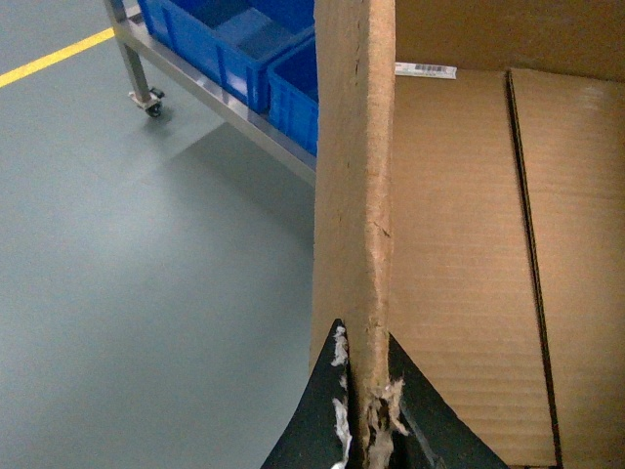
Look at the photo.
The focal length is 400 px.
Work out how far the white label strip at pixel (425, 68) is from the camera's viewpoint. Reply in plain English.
Close to 316 millimeters.
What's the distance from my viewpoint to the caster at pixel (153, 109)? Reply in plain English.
Maybe 1439 millimeters.
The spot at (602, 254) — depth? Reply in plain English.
It's roughly 276 millimeters from the lens.
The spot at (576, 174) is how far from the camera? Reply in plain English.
294 millimeters.
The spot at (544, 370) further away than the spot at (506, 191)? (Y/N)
N.
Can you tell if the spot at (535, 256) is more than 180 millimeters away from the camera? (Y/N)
Y.
